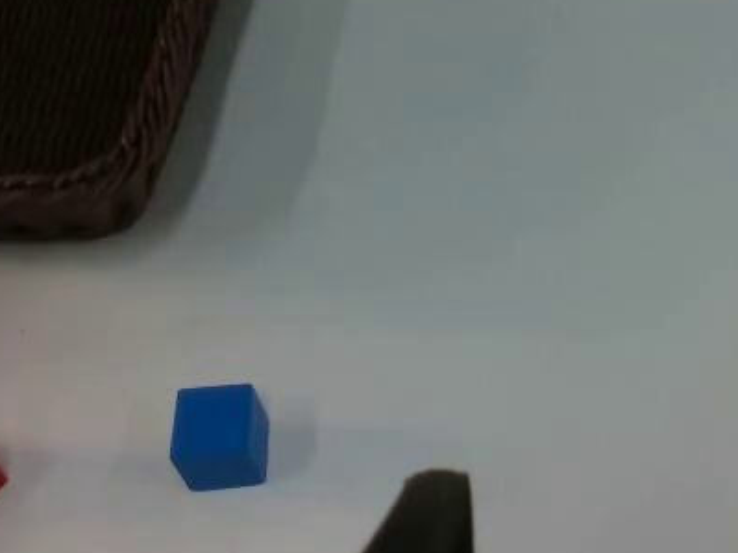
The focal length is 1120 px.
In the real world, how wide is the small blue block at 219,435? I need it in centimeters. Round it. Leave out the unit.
4
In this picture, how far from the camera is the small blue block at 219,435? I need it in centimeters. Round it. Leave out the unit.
42
